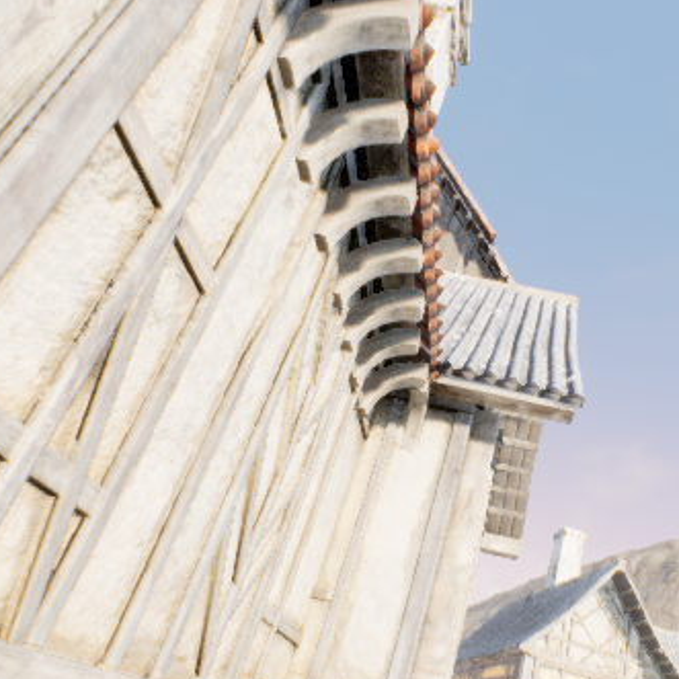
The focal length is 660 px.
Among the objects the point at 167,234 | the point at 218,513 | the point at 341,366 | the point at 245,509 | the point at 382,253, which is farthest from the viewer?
the point at 341,366

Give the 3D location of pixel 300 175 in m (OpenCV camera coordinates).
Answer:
(-0.15, -0.79, 3.40)

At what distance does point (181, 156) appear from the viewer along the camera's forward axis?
241cm

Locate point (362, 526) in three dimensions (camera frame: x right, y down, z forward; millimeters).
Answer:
(217, 1569, 5443)

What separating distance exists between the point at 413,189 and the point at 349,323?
1.13m

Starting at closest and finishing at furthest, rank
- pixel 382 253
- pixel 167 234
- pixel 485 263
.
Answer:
pixel 167 234 < pixel 382 253 < pixel 485 263

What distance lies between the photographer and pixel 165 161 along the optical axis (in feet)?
7.64

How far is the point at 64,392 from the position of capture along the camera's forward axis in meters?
2.00

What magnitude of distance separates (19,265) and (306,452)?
277cm

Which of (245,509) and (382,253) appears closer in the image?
(245,509)

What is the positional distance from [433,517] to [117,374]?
3.75 m

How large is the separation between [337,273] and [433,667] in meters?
3.10

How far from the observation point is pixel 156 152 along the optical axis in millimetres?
2230

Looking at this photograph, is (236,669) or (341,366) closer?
(236,669)

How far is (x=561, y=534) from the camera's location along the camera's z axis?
892 inches

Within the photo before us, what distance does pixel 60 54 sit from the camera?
190 centimetres

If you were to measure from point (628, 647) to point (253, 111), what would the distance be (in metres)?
18.8

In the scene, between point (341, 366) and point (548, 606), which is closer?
point (341, 366)

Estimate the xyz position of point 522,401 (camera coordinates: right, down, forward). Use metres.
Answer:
(1.61, 0.54, 5.51)

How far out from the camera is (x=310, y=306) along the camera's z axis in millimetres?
3836

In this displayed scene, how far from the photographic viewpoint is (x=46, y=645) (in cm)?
219

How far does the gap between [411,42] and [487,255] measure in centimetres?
696

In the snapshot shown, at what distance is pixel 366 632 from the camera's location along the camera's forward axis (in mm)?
5000
